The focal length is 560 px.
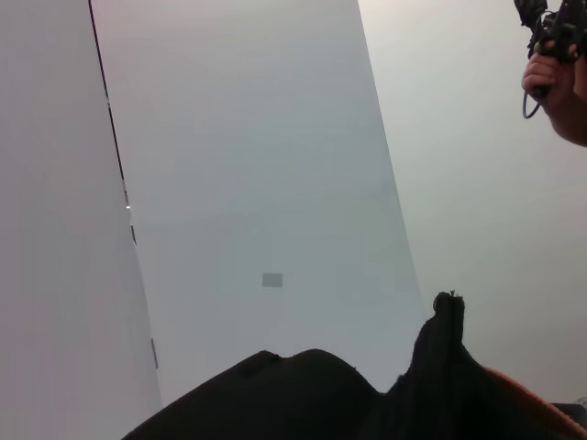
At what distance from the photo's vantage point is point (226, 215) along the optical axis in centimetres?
82.1

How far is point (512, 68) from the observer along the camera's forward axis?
4.983 feet

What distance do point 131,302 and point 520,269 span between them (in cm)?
110.3

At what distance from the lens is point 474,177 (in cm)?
155.3

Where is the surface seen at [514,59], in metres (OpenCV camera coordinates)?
(0.608, -0.440, 1.516)

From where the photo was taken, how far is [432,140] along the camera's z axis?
1.614 m

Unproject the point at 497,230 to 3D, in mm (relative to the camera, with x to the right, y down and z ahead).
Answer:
(569, 22, 1523)

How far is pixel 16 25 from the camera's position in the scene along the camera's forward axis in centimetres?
66.6

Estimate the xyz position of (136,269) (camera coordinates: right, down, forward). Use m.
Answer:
(-0.225, 0.069, 0.834)

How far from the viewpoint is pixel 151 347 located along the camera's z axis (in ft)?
2.754

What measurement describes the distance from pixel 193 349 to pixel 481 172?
1.033m

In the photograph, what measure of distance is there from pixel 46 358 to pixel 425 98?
1298mm

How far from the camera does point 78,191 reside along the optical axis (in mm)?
730

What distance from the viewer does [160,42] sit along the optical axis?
83.0 cm

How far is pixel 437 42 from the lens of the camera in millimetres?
1572

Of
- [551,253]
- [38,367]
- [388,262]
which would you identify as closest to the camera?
[38,367]

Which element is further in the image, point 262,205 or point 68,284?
point 262,205

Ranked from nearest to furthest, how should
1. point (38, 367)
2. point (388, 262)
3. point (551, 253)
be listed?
1. point (38, 367)
2. point (388, 262)
3. point (551, 253)

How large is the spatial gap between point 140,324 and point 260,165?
11.48 inches

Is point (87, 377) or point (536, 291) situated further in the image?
point (536, 291)

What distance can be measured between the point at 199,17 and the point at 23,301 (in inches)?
18.50

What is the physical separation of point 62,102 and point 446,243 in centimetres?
113.1

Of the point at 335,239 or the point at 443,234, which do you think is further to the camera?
the point at 443,234
